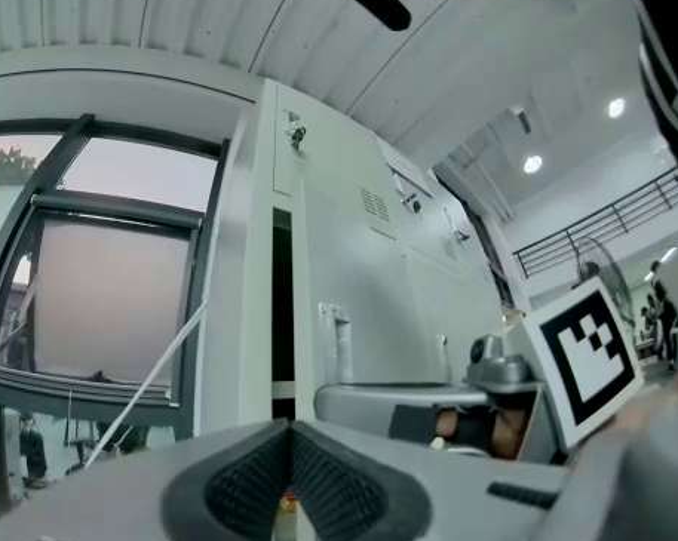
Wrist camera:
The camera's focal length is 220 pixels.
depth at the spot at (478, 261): 78.0 centimeters
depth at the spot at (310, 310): 16.7 centimeters
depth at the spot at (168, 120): 102.1 centimeters
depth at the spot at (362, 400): 11.4 centimeters
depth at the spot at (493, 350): 13.5 centimeters
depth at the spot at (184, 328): 46.7 centimeters
